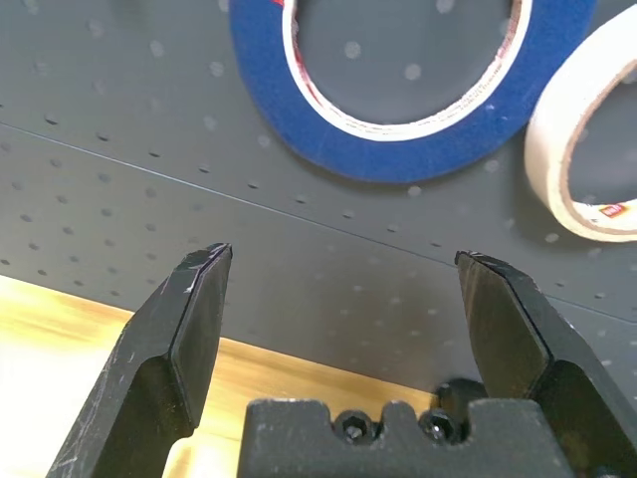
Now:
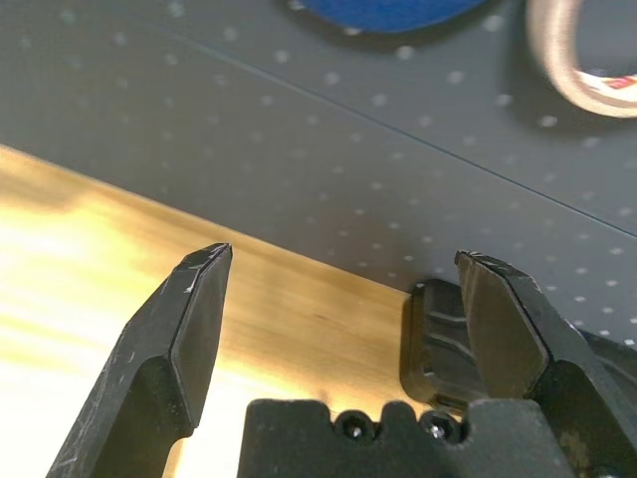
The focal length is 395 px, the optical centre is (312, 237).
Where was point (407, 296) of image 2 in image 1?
[434, 397]
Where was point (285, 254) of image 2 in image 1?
[307, 365]
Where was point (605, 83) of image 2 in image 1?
[600, 211]
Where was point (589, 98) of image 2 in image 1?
[589, 226]
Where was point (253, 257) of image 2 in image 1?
[277, 372]
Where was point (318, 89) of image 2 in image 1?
[336, 223]
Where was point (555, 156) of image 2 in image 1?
[563, 265]
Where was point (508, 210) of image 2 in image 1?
hidden
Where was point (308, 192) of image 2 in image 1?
[328, 309]
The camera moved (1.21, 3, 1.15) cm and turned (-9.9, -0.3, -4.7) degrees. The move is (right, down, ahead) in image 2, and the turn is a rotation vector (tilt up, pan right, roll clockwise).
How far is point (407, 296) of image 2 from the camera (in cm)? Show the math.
Match in image 1: (434, 397)
Lens distortion: small
Without the rotation = (434, 397) rotated by (9.9, 0.3, 4.7) degrees = (420, 331)
Parallax in y = 331 - 296 = 35 px
Pixels from centre = 331 - 237 = 94 px
Depth = (focal length × move down - pixels from centre × move ahead) / parallax = (395 × 3 - 94 × 1.15) / 35 = (1185 - 108.1) / 35 = 1076.9 / 35 = 30.8 cm
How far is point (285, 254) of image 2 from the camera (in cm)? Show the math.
Match in image 1: (307, 365)
Lens distortion: small
Without the rotation = (307, 365) rotated by (9.9, 0.3, 4.7) degrees = (302, 292)
Parallax in y = 292 - 254 = 38 px
Pixels from centre = 292 - 237 = 55 px
Depth = (focal length × move down - pixels from centre × move ahead) / parallax = (395 × 3 - 55 × 1.15) / 38 = (1185 - 63.25) / 38 = 1121.75 / 38 = 29.5 cm
